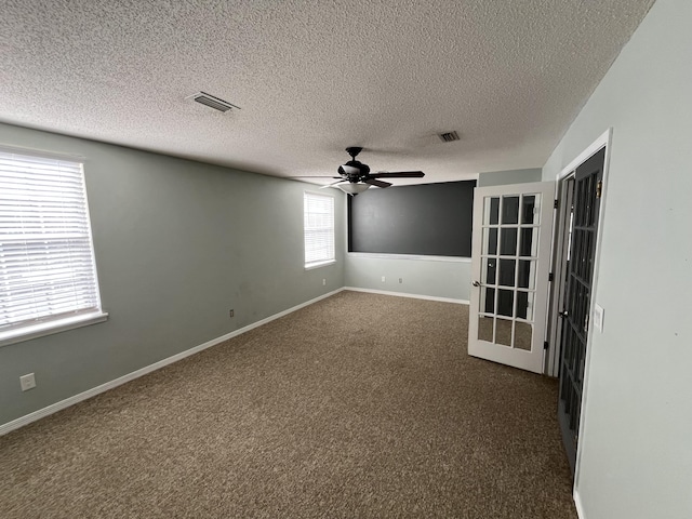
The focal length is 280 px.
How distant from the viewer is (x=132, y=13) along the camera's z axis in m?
1.01

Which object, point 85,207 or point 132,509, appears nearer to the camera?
point 132,509

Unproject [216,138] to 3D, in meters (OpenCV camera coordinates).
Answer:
(-1.16, -1.08, 2.48)

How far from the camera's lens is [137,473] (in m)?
1.80

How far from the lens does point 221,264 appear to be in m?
3.79

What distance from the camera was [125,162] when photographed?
9.05 feet

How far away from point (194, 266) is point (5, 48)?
8.28 ft

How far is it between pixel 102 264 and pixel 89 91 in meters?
1.69

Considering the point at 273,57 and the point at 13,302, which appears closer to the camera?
the point at 273,57

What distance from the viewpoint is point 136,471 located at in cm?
181

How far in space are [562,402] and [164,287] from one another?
3970 millimetres

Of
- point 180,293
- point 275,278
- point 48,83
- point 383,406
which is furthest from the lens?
point 275,278

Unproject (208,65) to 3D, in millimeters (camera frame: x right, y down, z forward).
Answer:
(-666, -938, 1336)

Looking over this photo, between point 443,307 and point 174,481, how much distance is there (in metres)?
4.54

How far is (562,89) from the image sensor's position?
5.32 ft

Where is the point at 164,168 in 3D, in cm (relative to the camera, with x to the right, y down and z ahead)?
(-202, -102, 308)

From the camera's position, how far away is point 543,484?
167 centimetres

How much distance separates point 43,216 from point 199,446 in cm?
227

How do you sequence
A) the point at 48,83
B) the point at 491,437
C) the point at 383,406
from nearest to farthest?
the point at 48,83
the point at 491,437
the point at 383,406

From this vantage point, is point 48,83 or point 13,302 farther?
point 13,302

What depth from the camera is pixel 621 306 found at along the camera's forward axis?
3.81ft

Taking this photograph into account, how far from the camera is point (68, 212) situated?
8.02 ft

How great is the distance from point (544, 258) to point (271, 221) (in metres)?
3.73
